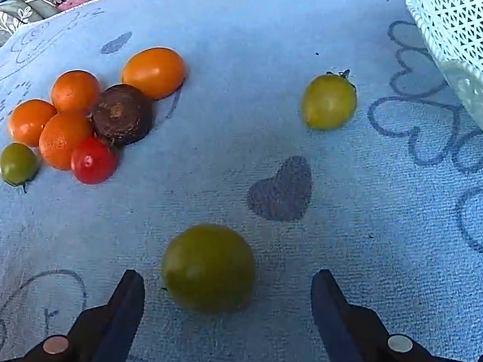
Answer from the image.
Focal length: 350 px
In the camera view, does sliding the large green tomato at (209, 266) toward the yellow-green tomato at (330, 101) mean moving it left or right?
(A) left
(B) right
B

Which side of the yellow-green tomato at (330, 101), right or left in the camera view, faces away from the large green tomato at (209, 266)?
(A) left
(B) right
B

